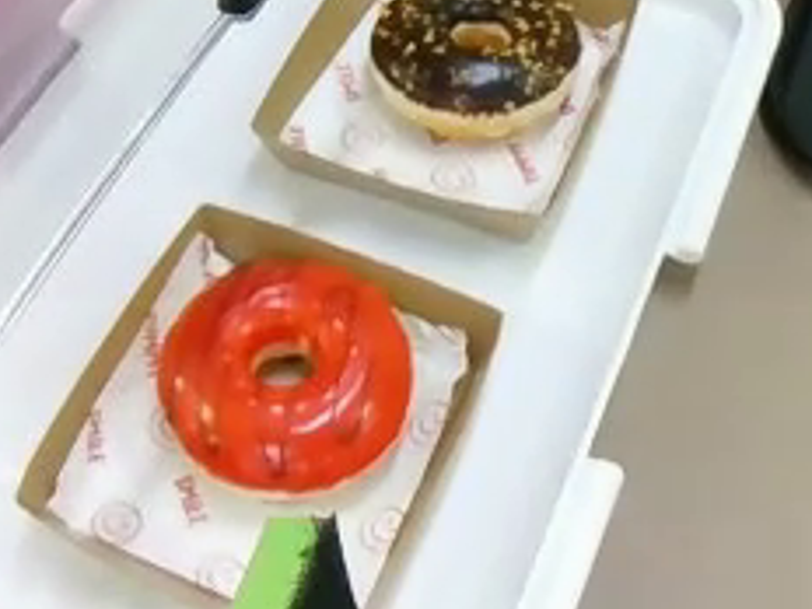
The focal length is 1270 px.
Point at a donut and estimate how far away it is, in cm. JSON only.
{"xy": [285, 369], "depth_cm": 45.4}
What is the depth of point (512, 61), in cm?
55.4
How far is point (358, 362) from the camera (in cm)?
43.9
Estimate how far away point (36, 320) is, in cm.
47.2
